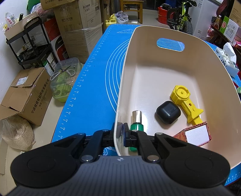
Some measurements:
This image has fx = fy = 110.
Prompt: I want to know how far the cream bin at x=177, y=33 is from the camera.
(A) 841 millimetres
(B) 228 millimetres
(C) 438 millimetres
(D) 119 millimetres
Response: (B) 228 millimetres

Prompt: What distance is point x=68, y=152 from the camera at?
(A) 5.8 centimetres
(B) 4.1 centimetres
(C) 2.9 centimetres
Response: (A) 5.8 centimetres

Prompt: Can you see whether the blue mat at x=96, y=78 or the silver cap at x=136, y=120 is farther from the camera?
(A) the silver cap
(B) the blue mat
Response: (B) the blue mat

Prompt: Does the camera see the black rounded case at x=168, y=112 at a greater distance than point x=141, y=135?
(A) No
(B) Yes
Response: (B) Yes

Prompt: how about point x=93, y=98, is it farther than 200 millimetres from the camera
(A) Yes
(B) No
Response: (A) Yes

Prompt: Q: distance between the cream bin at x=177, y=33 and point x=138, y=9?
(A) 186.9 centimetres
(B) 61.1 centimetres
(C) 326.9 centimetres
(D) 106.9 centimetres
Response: (A) 186.9 centimetres

